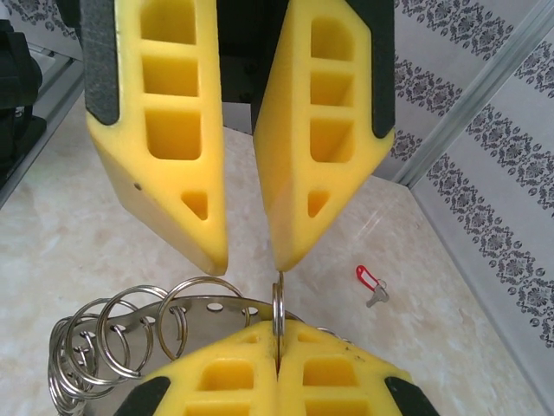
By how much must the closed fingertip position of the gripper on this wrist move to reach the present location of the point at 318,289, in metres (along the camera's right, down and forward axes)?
(0.055, 0.068, 0.359)

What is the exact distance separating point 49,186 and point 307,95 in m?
0.411

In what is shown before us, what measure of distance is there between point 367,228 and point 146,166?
0.582m

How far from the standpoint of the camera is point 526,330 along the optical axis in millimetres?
552

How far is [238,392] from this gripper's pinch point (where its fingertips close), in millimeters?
35

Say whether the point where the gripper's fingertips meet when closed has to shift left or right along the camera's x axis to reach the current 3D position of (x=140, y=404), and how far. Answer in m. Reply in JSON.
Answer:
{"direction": "left", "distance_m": 0.023}

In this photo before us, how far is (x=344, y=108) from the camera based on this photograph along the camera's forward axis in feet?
0.258

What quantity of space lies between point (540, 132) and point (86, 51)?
757mm

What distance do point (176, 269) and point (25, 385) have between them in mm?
163

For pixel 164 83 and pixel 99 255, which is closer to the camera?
pixel 164 83

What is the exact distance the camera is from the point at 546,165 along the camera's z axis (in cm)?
58.7

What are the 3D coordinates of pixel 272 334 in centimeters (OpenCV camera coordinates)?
(-0.1, 3.0, 8.2)

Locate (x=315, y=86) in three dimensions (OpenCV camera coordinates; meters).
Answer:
(0.009, -0.030, 0.081)

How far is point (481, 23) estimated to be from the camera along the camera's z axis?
64.1 centimetres

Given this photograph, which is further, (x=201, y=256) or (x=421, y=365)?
(x=421, y=365)

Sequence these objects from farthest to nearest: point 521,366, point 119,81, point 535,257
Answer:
point 535,257, point 521,366, point 119,81

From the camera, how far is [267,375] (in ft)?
0.212

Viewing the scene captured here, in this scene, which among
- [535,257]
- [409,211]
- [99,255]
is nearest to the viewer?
[99,255]

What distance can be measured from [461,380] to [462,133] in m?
0.542

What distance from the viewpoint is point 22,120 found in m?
0.418

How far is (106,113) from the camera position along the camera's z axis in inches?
2.56

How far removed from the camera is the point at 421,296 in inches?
21.10

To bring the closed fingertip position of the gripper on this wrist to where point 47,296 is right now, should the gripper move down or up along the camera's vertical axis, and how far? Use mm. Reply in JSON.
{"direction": "down", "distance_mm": 41}

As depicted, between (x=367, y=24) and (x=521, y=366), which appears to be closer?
(x=367, y=24)

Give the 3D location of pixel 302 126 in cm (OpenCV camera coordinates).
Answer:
(0.6, -1.9, 7.6)

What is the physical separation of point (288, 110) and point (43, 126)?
1.596ft

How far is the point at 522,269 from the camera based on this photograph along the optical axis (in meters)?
0.581
